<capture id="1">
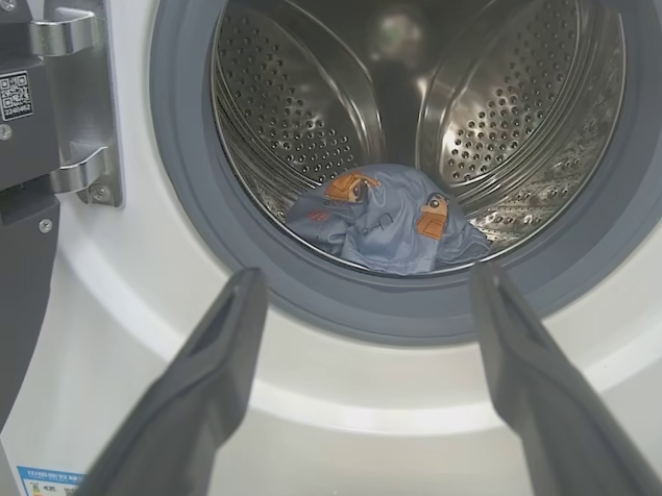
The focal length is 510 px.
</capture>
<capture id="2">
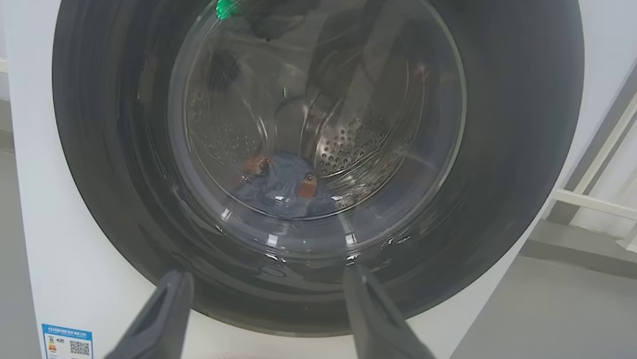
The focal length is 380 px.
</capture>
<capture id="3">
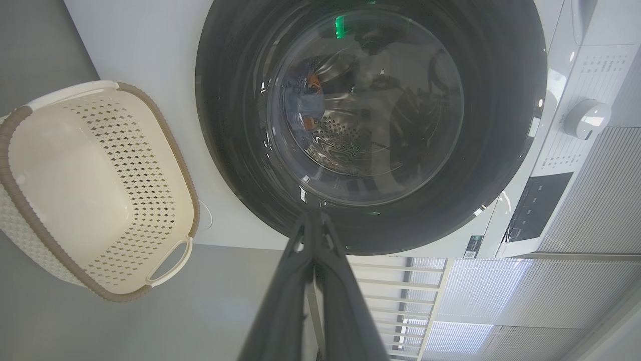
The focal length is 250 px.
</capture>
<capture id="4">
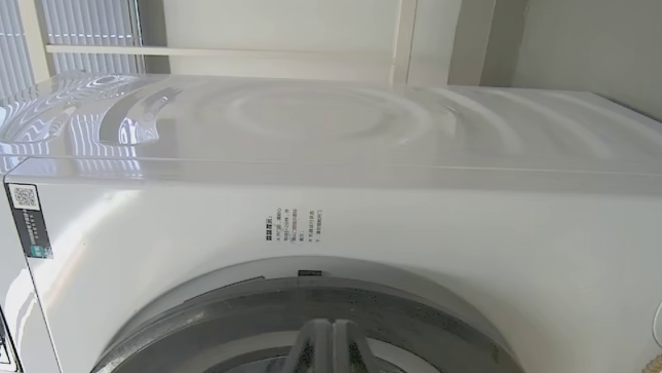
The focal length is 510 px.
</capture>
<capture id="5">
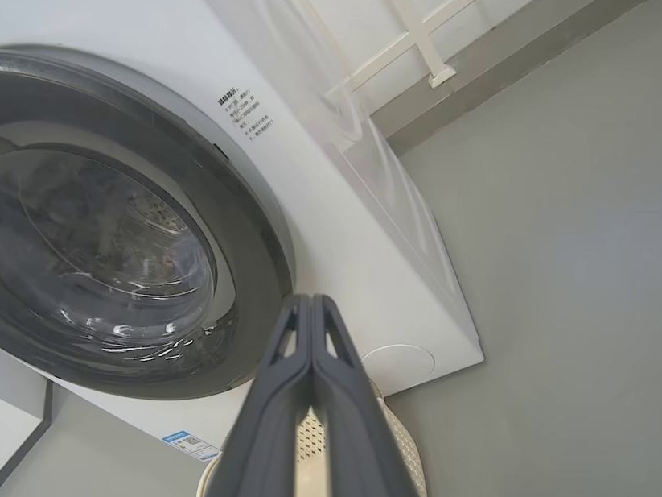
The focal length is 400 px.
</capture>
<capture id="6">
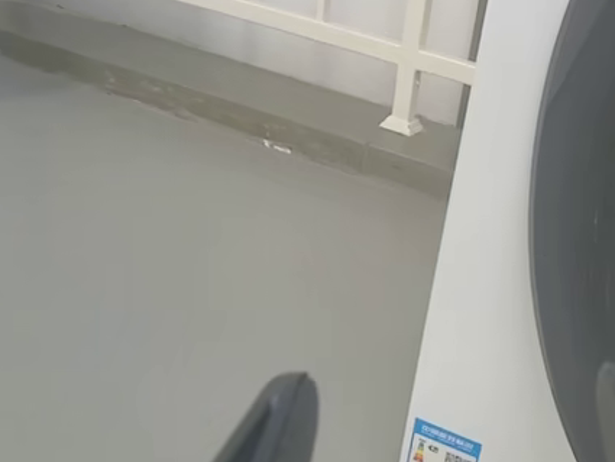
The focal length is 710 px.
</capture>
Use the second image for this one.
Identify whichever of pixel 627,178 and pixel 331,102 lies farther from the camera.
Pixel 627,178 sits farther back.
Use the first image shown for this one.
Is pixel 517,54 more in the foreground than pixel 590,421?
No
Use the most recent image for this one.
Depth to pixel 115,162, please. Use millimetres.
Somewhere near 1328 mm.
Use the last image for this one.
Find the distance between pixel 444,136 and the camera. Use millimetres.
1290 mm.
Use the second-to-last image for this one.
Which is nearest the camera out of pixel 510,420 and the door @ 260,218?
The door @ 260,218, by the look of it.
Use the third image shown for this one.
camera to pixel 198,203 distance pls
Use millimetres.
Close to 484 mm.
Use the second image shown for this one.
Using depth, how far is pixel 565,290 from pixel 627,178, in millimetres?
Best guess: 501 mm.
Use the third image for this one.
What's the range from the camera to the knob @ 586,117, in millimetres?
Its depth is about 307 mm.
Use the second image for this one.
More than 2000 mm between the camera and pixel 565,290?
No
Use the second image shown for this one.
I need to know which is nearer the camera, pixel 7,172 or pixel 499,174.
Pixel 499,174 is in front.
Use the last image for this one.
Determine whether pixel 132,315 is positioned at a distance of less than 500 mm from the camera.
No
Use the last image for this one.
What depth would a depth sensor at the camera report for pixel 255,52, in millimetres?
Roughly 1477 mm from the viewpoint.
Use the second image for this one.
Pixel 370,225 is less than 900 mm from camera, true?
Yes
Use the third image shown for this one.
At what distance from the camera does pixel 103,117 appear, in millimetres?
The camera is 377 mm from pixel 103,117.
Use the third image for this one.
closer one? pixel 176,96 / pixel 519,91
Pixel 519,91 is closest.
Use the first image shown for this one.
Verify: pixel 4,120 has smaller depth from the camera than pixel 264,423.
Yes
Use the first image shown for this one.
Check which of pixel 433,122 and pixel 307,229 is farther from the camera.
Pixel 433,122 is farther.
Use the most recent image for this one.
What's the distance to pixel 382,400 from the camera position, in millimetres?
It's about 836 mm away.
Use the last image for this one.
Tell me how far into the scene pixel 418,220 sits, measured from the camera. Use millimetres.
It's about 1242 mm away.
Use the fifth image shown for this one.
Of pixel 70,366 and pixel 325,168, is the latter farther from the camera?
No
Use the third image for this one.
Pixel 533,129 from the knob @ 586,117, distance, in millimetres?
It's about 96 mm.
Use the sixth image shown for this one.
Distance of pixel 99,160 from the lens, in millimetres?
The camera is 1329 mm from pixel 99,160.
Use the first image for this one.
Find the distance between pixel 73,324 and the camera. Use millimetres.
The depth is 365 mm.
